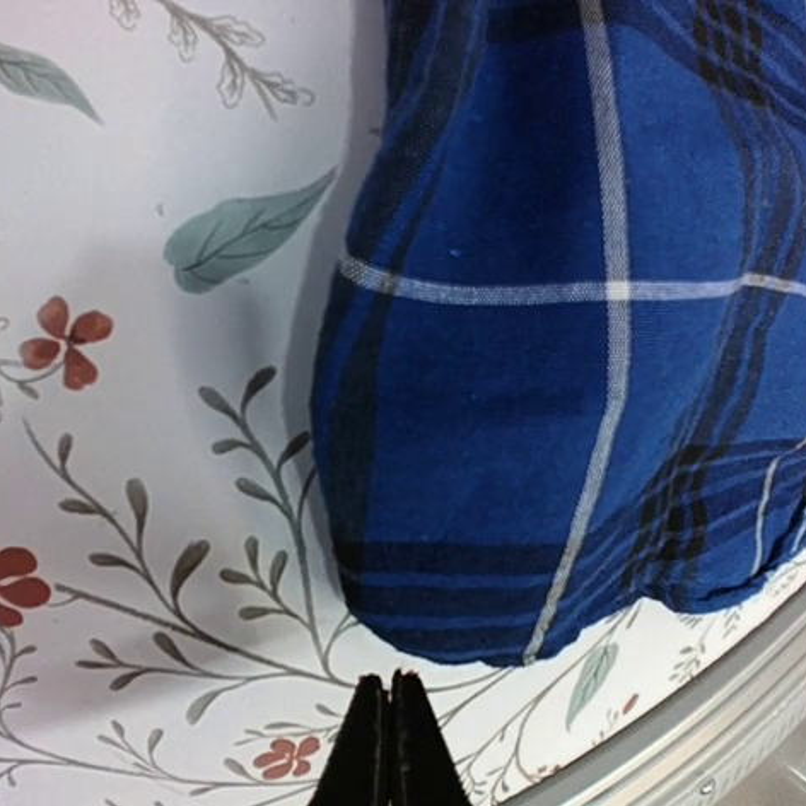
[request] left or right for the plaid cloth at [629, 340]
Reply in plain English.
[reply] Relative to the end effector, the plaid cloth falls on the right.
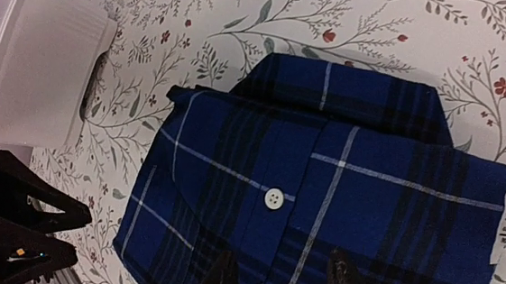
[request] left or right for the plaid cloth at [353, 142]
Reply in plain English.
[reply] Relative to the end effector, the plaid cloth falls on the right.
